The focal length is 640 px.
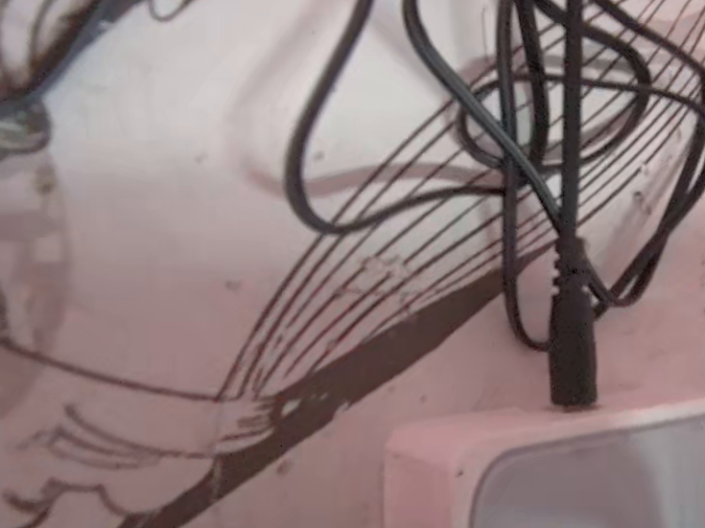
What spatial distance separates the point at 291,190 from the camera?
104mm

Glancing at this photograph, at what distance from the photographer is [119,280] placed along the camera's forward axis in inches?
3.77

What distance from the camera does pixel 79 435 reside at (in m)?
0.093

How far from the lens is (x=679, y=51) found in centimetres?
13.8

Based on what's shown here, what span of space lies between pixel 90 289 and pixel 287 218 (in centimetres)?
2.6

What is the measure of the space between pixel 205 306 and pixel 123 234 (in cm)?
1.3

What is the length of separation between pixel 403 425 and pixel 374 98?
50mm

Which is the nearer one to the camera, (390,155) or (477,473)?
(477,473)

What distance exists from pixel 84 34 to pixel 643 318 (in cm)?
10.6

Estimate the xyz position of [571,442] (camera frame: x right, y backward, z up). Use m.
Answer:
(0.031, -0.089, -0.024)

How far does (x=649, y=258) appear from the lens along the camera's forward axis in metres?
0.129

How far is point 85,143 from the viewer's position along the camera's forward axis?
9.6cm

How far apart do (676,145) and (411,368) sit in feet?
0.264

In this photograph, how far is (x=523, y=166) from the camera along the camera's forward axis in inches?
4.65

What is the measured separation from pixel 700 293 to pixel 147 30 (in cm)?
11.7

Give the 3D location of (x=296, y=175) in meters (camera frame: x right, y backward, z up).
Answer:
(-0.007, -0.105, 0.013)

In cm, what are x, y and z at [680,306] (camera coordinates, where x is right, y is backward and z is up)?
(7.2, -13.1, -0.9)

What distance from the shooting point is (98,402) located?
9.4 cm

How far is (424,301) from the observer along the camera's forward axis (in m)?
0.110
